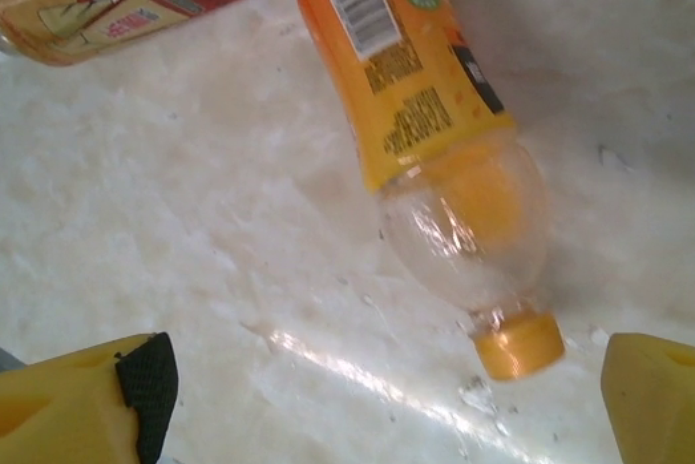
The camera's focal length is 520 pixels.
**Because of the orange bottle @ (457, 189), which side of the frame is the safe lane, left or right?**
left

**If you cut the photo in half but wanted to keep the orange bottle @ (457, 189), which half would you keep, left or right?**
right

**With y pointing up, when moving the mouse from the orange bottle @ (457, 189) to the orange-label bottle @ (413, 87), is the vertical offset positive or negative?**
positive

